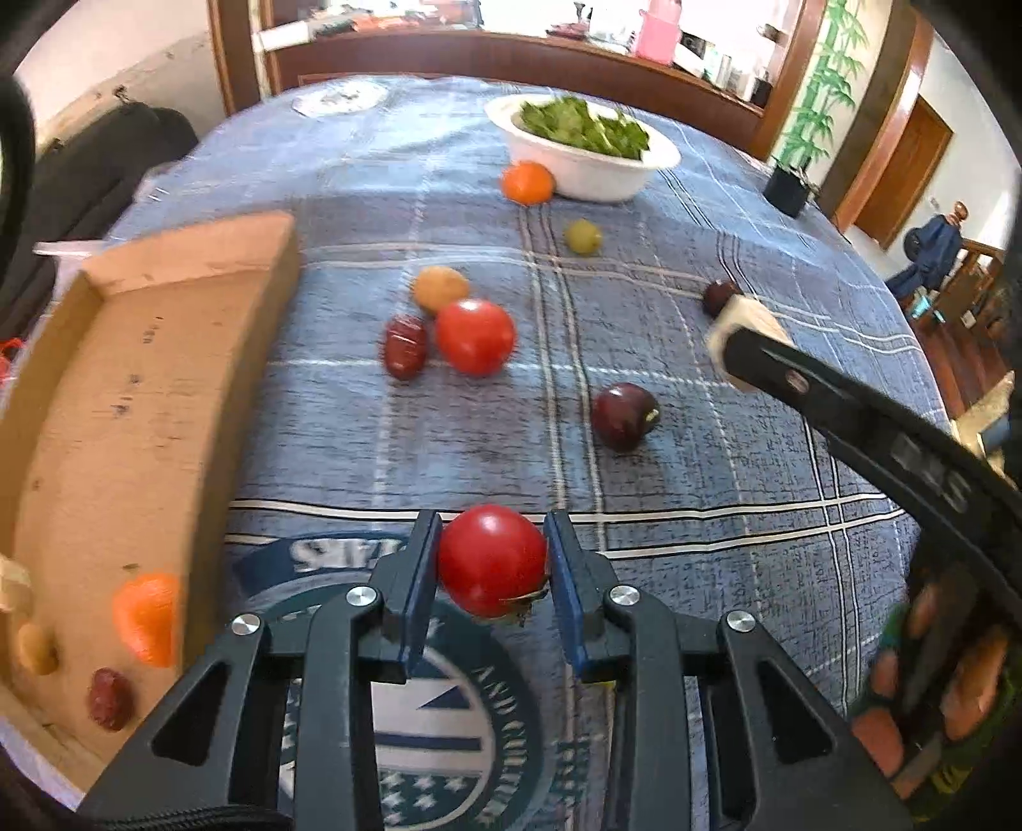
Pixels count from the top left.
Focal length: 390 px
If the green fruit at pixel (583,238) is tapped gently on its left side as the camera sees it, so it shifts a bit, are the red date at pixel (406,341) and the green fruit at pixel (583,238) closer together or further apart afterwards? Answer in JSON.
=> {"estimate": "further apart"}
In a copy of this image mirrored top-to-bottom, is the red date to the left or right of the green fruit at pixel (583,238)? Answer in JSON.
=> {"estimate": "left"}
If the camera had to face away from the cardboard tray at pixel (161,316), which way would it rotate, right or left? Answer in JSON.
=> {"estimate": "right"}
